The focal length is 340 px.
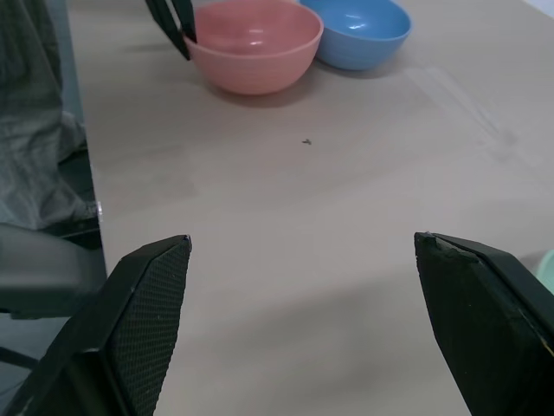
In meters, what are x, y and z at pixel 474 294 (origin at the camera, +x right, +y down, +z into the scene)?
(0.042, 0.018, 0.070)

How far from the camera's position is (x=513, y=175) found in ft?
1.087

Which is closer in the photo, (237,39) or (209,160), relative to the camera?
(209,160)

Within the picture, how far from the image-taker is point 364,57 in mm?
359

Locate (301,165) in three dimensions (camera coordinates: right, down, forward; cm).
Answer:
(2.6, -3.7, 29.7)

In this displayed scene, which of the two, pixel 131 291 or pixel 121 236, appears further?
pixel 121 236

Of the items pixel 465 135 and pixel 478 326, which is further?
pixel 465 135

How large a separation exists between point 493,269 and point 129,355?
0.074 m

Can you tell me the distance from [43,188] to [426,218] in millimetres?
889

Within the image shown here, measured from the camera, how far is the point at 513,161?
1.129 feet

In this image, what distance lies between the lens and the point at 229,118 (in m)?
0.316

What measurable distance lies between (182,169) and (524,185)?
1.046 feet

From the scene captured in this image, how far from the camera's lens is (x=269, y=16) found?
0.365m

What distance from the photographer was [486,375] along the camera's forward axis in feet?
0.218

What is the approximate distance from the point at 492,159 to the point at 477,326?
333 mm

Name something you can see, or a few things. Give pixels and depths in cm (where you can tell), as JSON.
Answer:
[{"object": "blue bowl", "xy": [354, 30]}, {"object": "pink bowl", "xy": [256, 43], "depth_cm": 37.6}]

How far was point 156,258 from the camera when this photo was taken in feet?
0.255

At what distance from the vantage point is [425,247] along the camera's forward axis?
9.5cm
